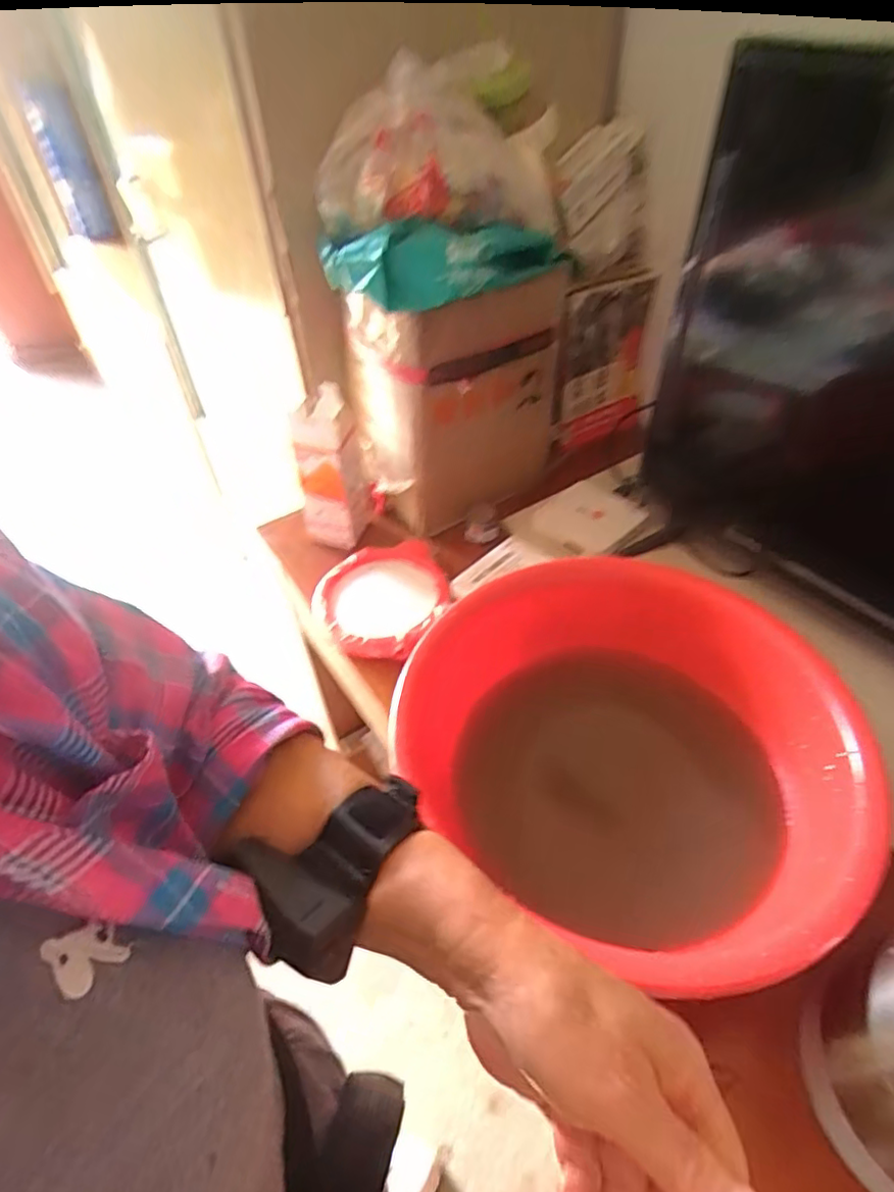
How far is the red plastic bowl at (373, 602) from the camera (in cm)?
72.6
